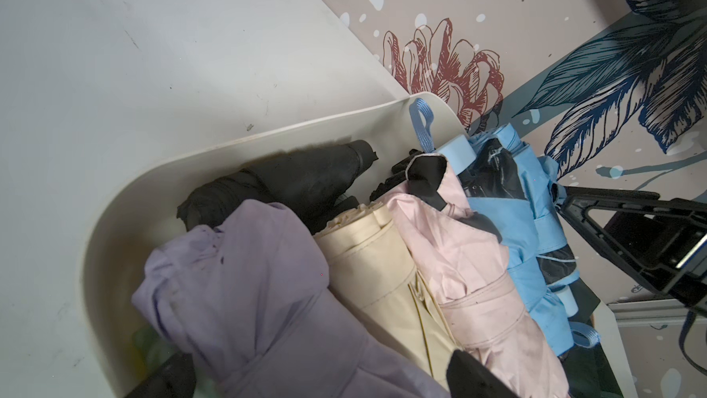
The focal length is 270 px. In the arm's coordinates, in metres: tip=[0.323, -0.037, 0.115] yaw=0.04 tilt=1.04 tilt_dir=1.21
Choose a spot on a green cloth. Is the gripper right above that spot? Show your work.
Green cloth: pixel (155, 350)
Spot straight below the gripper: (313, 362)
Error right in the image ≈ -0.048 m
Error up in the image ≈ 0.004 m
Image right, in the arm's axes = (cos(yaw), sin(yaw)) = (cos(0.04), sin(0.04)) = (0.999, 0.040)
Image up, in the arm's axes = (-sin(yaw), cos(yaw)) = (-0.040, 0.999)
Move = error right × image right + error up × image up = -0.048 × (0.999, 0.040) + 0.004 × (-0.040, 0.999) = (-0.048, 0.002) m
New position = tip + move = (0.323, -0.037) + (-0.048, 0.002) = (0.275, -0.035) m
Length of the move = √((-0.048)² + 0.002²) = 0.048 m
Lined up (within 0.02 m)? 0.048 ≥ 0.02, so no
